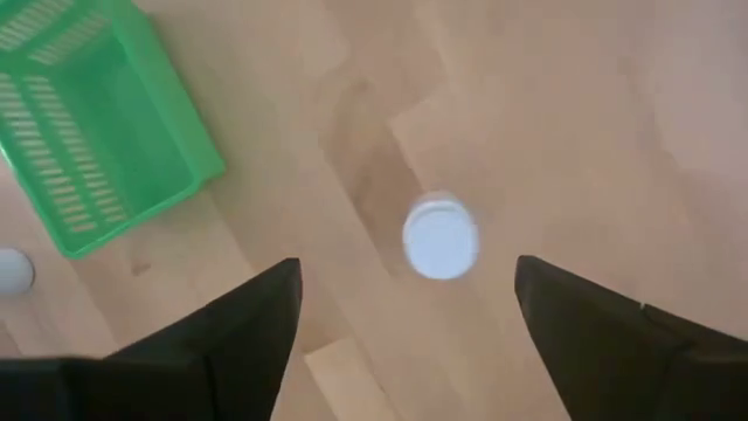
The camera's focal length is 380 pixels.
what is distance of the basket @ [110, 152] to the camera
288 mm
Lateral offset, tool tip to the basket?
Left 212 mm
